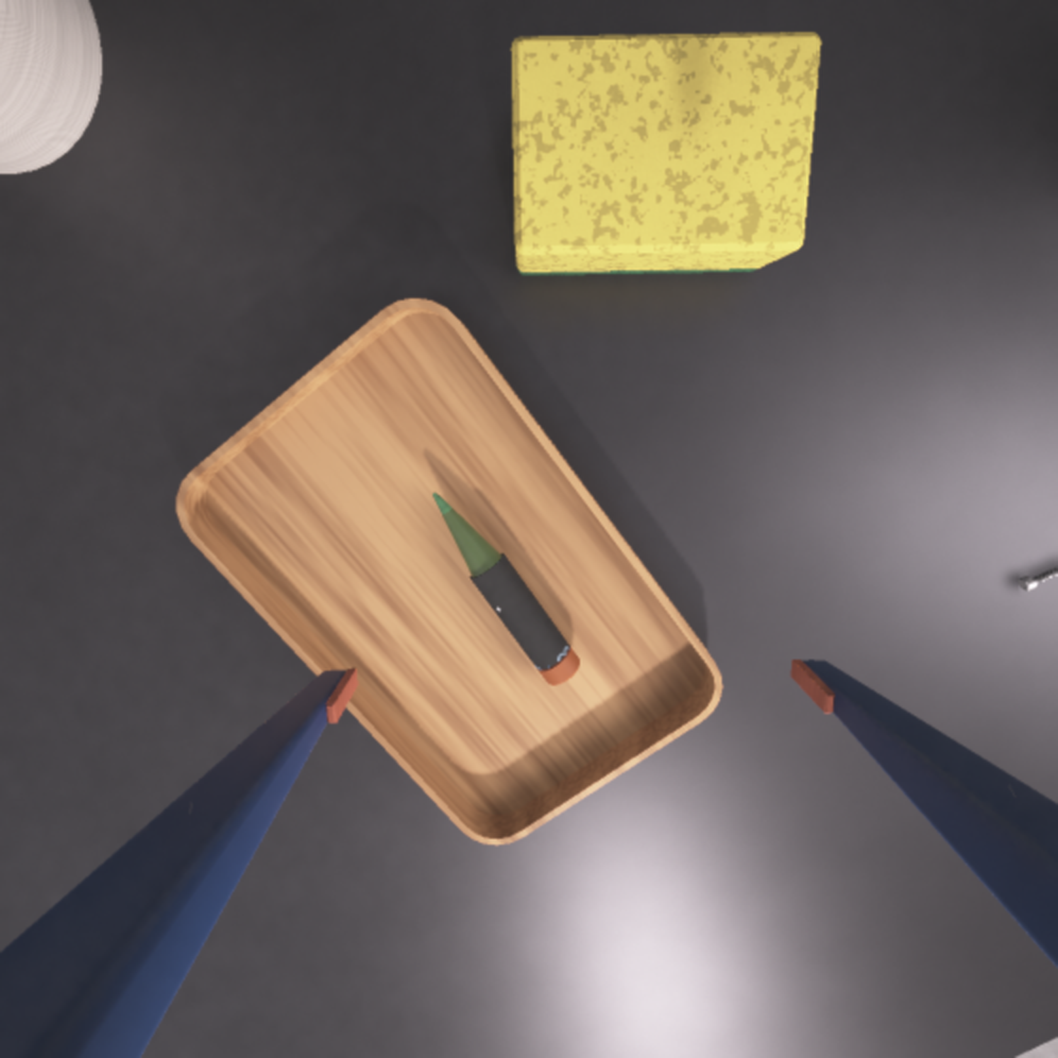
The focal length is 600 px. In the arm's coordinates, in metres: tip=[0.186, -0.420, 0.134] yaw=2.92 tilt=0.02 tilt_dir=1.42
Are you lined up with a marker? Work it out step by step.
Marker: pixel (512, 601)
Where the gripper would land: (554, 554)
Gap right in the image ~ -0.017 m
Gap up in the image ~ -0.014 m
Image right, in the arm's axes = (cos(yaw), sin(yaw)) = (cos(2.92), sin(2.92)) = (-0.976, 0.220)
Image up, in the arm's axes = (-sin(yaw), cos(yaw)) = (-0.220, -0.976)
Move = gap right * image right + gap up * image up = -0.017 * (-0.976, 0.220) + (-0.014) * (-0.220, -0.976) = (0.020, 0.010) m
Goal = tip + move = (0.186, -0.420) + (0.020, 0.010) = (0.206, -0.410) m
Distance to move = sqrt(0.020**2 + 0.010**2) = 0.022 m
Lined up (within 0.02 m)? 0.022 >= 0.02, so no
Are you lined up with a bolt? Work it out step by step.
Bolt: pixel (1038, 579)
Where the gripper would land: (554, 554)
Gap right in the image ~ 0.200 m
Gap up in the image ~ -0.014 m
Image right, in the arm's axes = (cos(yaw), sin(yaw)) = (cos(2.92), sin(2.92)) = (-0.976, 0.220)
Image up, in the arm's axes = (-sin(yaw), cos(yaw)) = (-0.220, -0.976)
Move = gap right * image right + gap up * image up = 0.200 * (-0.976, 0.220) + (-0.014) * (-0.220, -0.976) = (-0.192, 0.058) m
Goal = tip + move = (0.186, -0.420) + (-0.192, 0.058) = (-0.006, -0.362) m
Distance to move = sqrt((-0.192)**2 + 0.058**2) = 0.201 m
Lined up (within 0.02 m)? 0.201 >= 0.02, so no
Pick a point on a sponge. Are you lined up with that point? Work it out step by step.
Sponge: pixel (662, 150)
Where the gripper would land: (554, 554)
Gap right in the image ~ 0.031 m
Gap up in the image ~ 0.135 m
Image right, in the arm's axes = (cos(yaw), sin(yaw)) = (cos(2.92), sin(2.92)) = (-0.976, 0.220)
Image up, in the arm's axes = (-sin(yaw), cos(yaw)) = (-0.220, -0.976)
Move = gap right * image right + gap up * image up = 0.031 * (-0.976, 0.220) + 0.135 * (-0.220, -0.976) = (-0.060, -0.125) m
Goal = tip + move = (0.186, -0.420) + (-0.060, -0.125) = (0.126, -0.545) m
Distance to move = sqrt((-0.060)**2 + (-0.125)**2) = 0.139 m
Lined up (within 0.02 m)? 0.139 >= 0.02, so no
